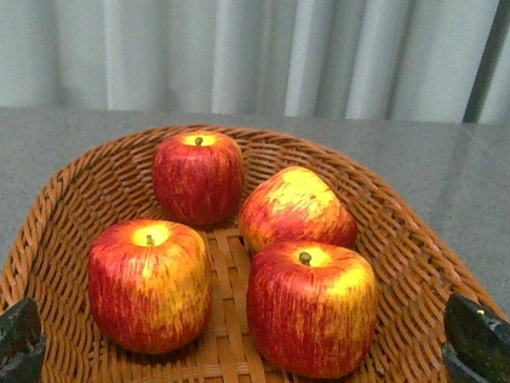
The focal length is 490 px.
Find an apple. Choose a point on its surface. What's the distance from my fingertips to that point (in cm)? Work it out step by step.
Where the fingertips would meet: pixel (238, 288), depth ≈ 10.2 cm
Apple: pixel (313, 296), depth ≈ 22.7 cm
Ahead = object depth - fingertip depth = 22.7 - 10.2 = 12.5 cm
Right of the fingertips ≈ 4.8 cm
Down from the fingertips ≈ 2.6 cm
Straight-line distance = √(ahead² + right² + down²) = √(12.5² + 4.8² + 2.6²) = 13.6 cm
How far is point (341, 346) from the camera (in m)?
0.23
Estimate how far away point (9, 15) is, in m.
0.60
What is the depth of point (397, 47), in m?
0.63
